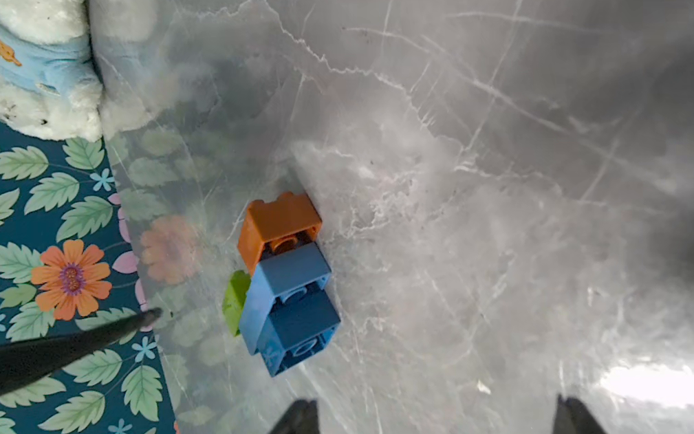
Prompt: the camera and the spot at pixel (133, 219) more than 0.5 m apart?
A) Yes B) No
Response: A)

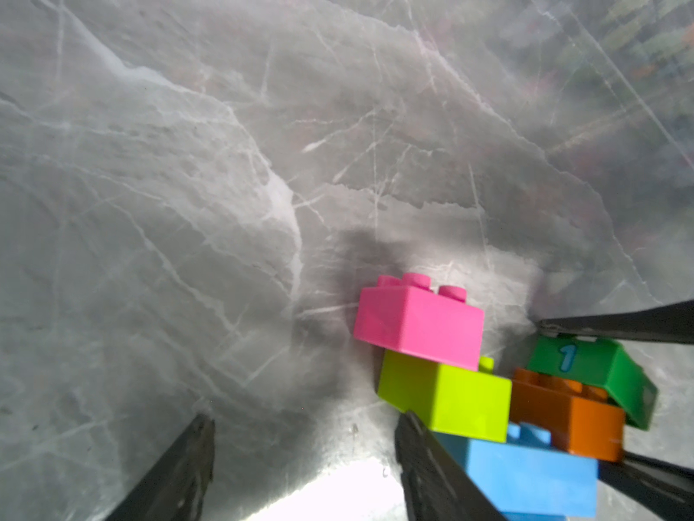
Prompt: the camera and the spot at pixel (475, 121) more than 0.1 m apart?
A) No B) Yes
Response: B)

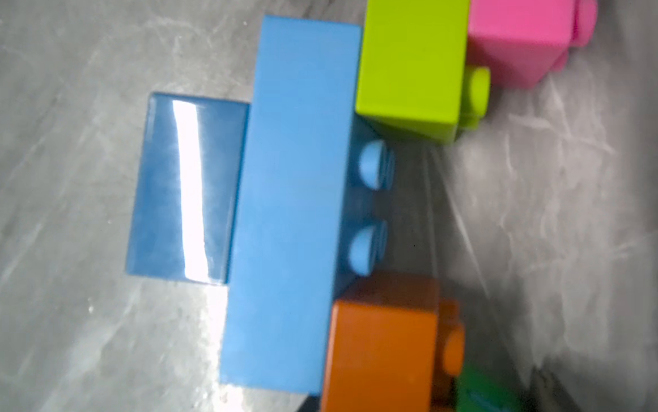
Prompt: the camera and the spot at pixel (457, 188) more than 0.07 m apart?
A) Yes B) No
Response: A)

